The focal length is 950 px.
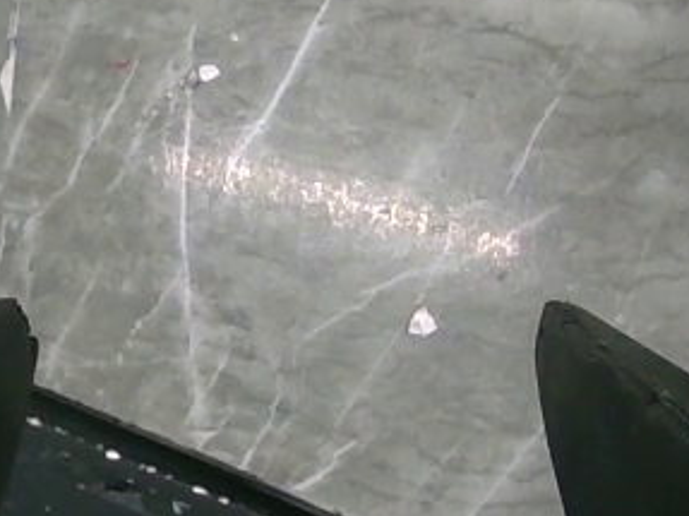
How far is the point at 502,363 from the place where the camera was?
285 mm

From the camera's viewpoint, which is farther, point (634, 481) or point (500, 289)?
point (500, 289)

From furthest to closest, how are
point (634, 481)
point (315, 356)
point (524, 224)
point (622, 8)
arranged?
point (315, 356) → point (524, 224) → point (622, 8) → point (634, 481)

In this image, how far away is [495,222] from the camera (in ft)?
0.91

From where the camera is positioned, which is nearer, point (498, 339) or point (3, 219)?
point (498, 339)

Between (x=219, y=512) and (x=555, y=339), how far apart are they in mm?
226

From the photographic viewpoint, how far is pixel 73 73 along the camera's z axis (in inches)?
12.97

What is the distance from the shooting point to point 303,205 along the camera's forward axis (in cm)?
30.2

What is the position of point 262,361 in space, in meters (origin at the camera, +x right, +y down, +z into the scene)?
(-0.028, 0.034, 0.321)

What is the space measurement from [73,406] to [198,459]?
0.06m

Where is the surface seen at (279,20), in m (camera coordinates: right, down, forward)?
(-0.020, -0.075, 0.293)

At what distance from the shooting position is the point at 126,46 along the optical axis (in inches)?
12.54

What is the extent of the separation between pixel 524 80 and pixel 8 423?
178mm

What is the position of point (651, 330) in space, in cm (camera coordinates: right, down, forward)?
(8.5, 2.0, 26.5)

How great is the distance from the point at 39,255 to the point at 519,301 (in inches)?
7.18

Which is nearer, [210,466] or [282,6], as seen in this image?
[282,6]

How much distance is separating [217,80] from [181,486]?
14.7cm

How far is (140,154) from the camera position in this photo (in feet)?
1.07

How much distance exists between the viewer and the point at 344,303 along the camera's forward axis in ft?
0.99

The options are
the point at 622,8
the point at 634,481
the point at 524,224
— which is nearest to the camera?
the point at 634,481

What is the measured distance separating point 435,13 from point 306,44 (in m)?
0.04

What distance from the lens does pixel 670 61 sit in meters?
0.25

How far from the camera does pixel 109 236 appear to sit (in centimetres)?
33.7
